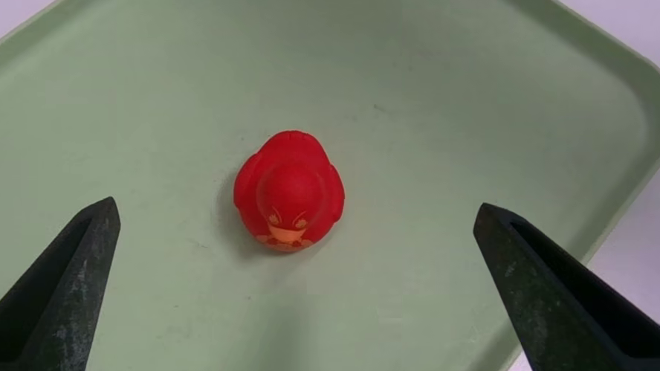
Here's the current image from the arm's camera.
Please check if the red rubber duck near 289,190's width goes beyond 9.3cm. Return a boolean.
False
What's the distance to the red rubber duck near 289,190 from the camera position? Tell me briefly.
About 17.4cm.
